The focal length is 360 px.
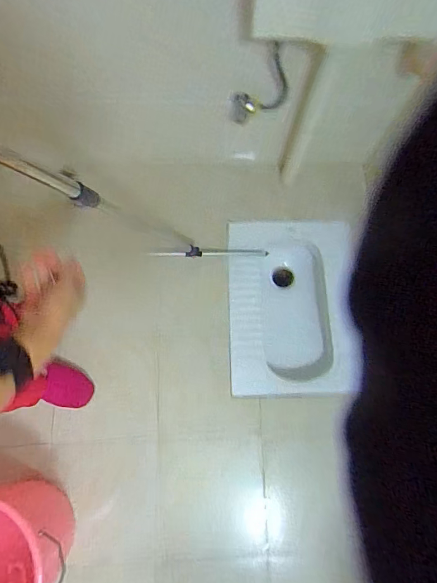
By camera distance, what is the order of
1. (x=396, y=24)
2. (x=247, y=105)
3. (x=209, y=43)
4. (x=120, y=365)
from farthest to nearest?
(x=120, y=365) → (x=247, y=105) → (x=209, y=43) → (x=396, y=24)

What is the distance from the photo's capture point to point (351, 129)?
100.8 centimetres

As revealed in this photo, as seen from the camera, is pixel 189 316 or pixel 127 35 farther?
pixel 189 316

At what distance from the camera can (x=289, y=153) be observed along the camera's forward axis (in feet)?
3.682

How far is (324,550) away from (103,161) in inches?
51.39

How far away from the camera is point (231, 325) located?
1.092 metres

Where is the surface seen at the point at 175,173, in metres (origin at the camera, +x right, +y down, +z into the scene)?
(-0.142, -0.387, 1.186)

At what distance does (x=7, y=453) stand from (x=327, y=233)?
113.2 centimetres

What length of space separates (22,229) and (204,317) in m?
0.589

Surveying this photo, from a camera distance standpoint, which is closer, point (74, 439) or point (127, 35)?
point (127, 35)

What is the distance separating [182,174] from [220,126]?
217 mm

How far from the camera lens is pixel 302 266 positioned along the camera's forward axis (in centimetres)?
128.1

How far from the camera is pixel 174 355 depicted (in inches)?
42.17

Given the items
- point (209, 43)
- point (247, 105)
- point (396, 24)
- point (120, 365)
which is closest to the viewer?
point (396, 24)

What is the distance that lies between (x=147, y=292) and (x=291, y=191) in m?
0.566

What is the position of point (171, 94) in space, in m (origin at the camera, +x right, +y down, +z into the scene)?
(-0.125, -0.522, 0.959)

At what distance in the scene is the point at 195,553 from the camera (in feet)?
3.102

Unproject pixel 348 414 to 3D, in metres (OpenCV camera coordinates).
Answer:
(0.364, 0.345, 1.013)

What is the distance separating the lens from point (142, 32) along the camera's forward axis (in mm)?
814

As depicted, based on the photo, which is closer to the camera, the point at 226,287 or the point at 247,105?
the point at 247,105

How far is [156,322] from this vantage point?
108.1 cm

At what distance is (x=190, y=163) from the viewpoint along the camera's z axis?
3.800 ft

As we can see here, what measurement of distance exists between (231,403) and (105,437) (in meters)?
0.364
